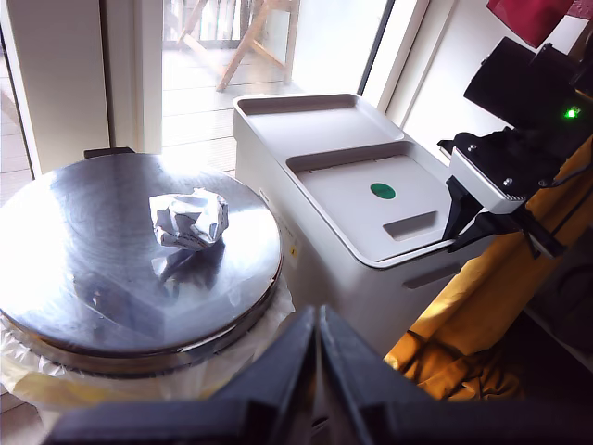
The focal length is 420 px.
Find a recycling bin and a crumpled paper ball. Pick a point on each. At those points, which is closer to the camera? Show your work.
Recycling bin: pixel (324, 268), depth ≈ 50.3 cm
Crumpled paper ball: pixel (189, 219), depth ≈ 40.6 cm
Comparison: 40.6 < 50.3
Answer: crumpled paper ball
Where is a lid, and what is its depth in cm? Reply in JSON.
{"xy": [372, 191], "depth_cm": 57.5}
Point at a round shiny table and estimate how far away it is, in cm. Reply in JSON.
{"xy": [83, 278], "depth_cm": 37.6}
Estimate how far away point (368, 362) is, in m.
0.093
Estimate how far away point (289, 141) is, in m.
0.606
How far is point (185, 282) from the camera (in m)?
0.399
